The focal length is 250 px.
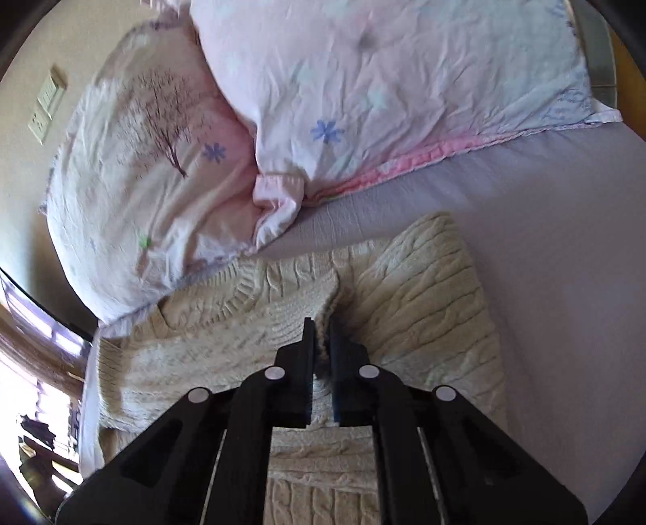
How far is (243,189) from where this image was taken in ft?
0.80

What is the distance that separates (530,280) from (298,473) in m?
0.17

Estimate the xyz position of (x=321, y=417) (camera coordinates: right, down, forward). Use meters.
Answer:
(0.000, 0.075, 0.105)

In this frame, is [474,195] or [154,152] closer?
[474,195]

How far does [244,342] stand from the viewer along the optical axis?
17.7 cm

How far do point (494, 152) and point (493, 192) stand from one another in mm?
60

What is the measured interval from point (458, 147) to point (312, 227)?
15.9 cm

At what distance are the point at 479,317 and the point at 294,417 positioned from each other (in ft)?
0.28

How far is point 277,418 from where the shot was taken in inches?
2.57

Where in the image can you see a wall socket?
(44, 108)

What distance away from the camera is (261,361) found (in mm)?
158

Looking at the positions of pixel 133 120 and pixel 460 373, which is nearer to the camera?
pixel 460 373

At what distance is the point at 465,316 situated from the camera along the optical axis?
0.09 m

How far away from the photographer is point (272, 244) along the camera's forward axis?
9.48 inches

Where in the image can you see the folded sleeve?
(323, 306)

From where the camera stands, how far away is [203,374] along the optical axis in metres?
0.18

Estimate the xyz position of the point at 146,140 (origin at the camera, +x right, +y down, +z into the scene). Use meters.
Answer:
(-0.181, -0.127, 0.184)

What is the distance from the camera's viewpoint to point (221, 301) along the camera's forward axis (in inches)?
8.79

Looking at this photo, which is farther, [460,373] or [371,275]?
[371,275]
